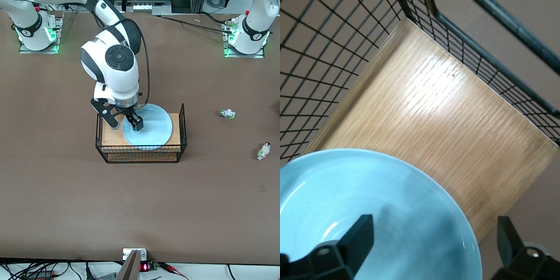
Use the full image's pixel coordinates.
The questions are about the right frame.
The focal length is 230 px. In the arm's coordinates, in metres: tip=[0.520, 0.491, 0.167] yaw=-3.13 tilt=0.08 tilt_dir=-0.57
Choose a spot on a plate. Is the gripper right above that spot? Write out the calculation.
Plate: at (352, 216)
Spot straight below the gripper: (437, 223)
Offset right in the picture ≈ -0.065 m
Offset up in the picture ≈ 0.004 m
Picture right, in the arm's axes = (cos(yaw), sin(yaw)) = (cos(-3.13), sin(-3.13)) = (-1.000, -0.012)
Picture up, in the arm's axes = (-sin(yaw), cos(yaw)) = (0.012, -1.000)
Move = offset right * picture right + offset up * picture up = -0.065 * (-1.000, -0.012) + 0.004 * (0.012, -1.000) = (0.065, -0.003) m
Goal = tip + move = (0.520, 0.491) + (0.065, -0.003) = (0.585, 0.488) m
Length of the move = sqrt(0.065^2 + (-0.003)^2) = 0.065 m
Lined up (within 0.02 m)? 0.065 >= 0.02, so no
